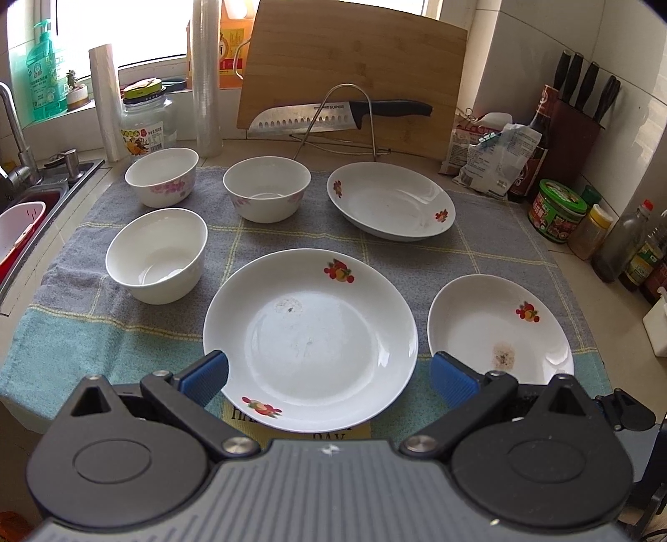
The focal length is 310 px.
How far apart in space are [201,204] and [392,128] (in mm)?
304

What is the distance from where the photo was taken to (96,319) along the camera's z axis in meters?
0.249

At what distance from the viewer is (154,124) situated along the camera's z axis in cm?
40.7

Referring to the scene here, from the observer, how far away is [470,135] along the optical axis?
48.4cm

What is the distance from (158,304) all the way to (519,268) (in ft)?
1.448

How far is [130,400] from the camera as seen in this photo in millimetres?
75

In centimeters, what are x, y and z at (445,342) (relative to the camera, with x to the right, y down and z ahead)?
(10.8, 6.2, 27.3)

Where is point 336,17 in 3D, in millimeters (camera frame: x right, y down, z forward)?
(9, -404, 360)

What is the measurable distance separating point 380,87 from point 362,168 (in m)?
0.136

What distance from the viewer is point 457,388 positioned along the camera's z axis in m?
0.103

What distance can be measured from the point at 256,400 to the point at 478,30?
27.47 inches

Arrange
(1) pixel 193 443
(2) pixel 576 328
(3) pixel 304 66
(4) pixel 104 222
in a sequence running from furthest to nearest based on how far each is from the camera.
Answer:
(3) pixel 304 66
(4) pixel 104 222
(2) pixel 576 328
(1) pixel 193 443

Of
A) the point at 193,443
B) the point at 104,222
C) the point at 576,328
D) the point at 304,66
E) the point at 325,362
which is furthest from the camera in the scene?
the point at 304,66

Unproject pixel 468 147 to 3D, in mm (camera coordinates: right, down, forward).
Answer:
(237, -222, 464)

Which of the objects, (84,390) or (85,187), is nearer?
(84,390)

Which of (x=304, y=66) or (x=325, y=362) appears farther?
(x=304, y=66)

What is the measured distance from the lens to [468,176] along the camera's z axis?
490 mm

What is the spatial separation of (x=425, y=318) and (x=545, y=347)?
0.474ft

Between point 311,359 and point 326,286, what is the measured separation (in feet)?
0.257

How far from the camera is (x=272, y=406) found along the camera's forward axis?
217mm

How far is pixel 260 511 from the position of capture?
3.8cm

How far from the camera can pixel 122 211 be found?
0.364m

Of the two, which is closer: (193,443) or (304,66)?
(193,443)
